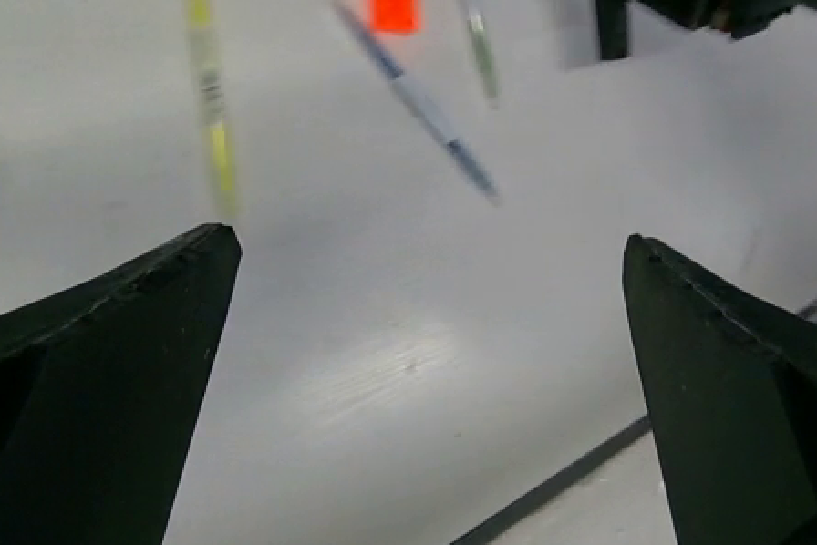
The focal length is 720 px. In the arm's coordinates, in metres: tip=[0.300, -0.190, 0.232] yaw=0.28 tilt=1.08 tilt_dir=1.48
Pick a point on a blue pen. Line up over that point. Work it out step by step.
Blue pen: at (403, 82)
Spot straight below the gripper: (174, 232)
Gap right in the image: about 0.118 m
Gap up in the image: about 0.084 m
Image right, in the arm's axes = (cos(yaw), sin(yaw)) = (cos(0.28), sin(0.28)) = (0.961, 0.276)
Image up, in the arm's axes = (-sin(yaw), cos(yaw)) = (-0.276, 0.961)
Move = gap right * image right + gap up * image up = 0.118 * (0.961, 0.276) + 0.084 * (-0.276, 0.961) = (0.090, 0.113) m
Target = tip + move = (0.300, -0.190) + (0.090, 0.113) = (0.390, -0.077) m
Length of the move = sqrt(0.090^2 + 0.113^2) = 0.144 m
Lined up already (within 0.02 m)? 0.144 >= 0.02, so no
